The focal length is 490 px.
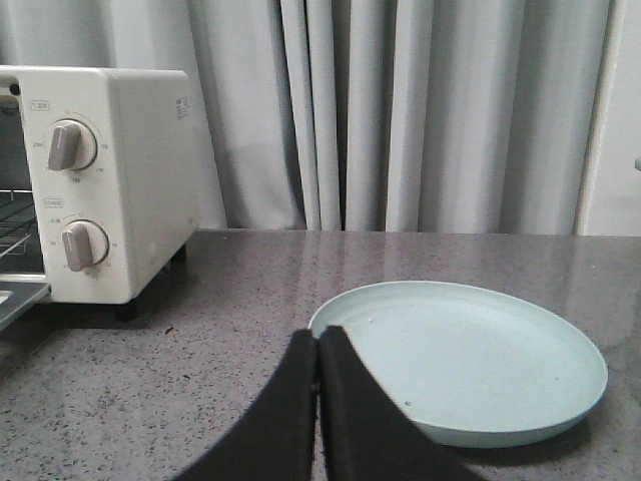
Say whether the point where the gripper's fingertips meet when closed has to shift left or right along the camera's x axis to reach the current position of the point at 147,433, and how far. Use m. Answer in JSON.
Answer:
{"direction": "left", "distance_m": 0.104}

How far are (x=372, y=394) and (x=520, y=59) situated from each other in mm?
679

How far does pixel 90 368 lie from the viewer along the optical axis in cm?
35.2

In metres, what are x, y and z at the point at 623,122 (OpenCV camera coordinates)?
(0.390, -0.140, 0.646)

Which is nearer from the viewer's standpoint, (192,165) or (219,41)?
(192,165)

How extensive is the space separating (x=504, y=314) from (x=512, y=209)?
1.121 ft

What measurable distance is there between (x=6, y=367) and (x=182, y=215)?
20.9 centimetres

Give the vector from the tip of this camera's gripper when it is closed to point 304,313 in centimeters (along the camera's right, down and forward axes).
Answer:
(-1.8, 4.3, 32.3)

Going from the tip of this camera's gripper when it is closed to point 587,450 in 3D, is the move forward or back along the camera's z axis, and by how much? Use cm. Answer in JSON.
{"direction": "forward", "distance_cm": 16.3}

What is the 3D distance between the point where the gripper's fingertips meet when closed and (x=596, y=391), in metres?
0.247

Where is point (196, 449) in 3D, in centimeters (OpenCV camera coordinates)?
(-7.2, 12.3, 27.8)

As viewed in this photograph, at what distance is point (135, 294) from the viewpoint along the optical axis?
15.56 inches

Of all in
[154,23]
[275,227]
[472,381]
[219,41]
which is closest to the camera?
[472,381]

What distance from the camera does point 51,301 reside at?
15.40 inches

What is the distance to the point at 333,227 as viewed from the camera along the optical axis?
69.1cm

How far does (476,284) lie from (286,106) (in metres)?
0.344

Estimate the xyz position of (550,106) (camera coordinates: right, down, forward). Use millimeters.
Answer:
(302, -165, 662)

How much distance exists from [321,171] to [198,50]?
0.231 metres

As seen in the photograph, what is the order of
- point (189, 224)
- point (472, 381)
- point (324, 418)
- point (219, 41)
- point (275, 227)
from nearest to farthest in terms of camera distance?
point (324, 418) < point (472, 381) < point (189, 224) < point (219, 41) < point (275, 227)

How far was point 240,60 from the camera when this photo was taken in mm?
666

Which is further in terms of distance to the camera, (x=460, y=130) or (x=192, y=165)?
(x=460, y=130)

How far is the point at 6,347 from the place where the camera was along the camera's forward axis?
1.235ft

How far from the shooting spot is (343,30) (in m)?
0.637

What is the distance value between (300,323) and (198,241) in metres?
0.258

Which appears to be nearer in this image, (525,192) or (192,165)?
(192,165)

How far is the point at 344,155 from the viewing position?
2.235 feet

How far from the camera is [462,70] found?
658mm
